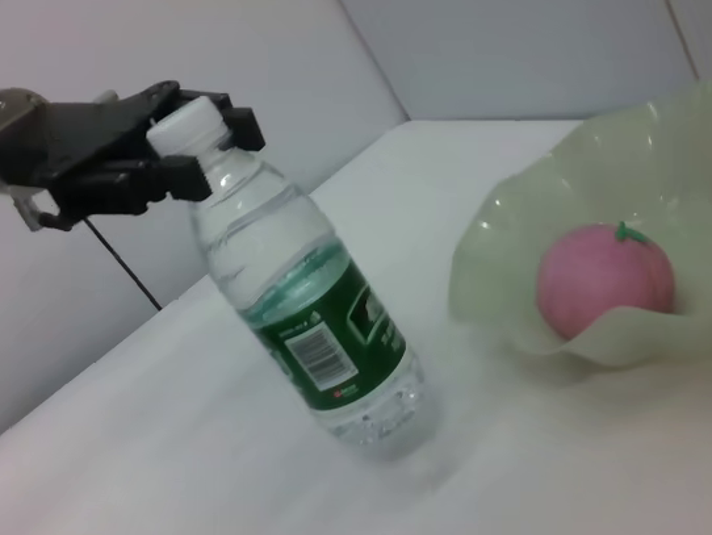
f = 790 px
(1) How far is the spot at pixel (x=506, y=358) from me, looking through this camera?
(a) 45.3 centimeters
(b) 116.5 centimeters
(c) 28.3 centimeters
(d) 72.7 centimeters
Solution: a
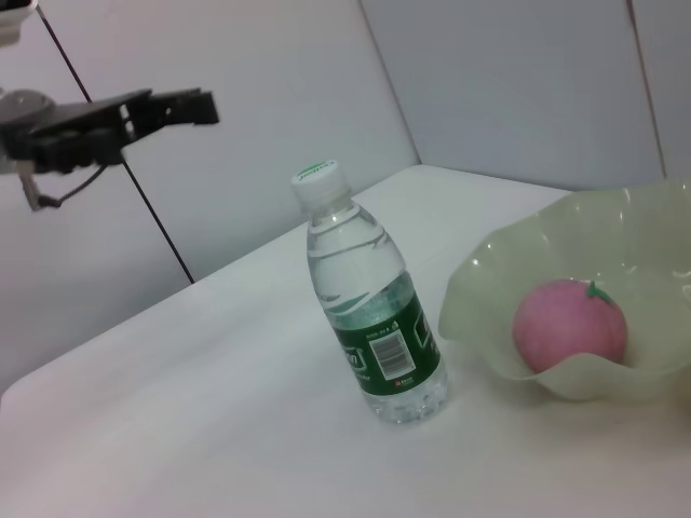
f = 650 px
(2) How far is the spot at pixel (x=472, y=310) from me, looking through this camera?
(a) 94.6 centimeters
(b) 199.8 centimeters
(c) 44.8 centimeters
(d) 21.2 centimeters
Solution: c
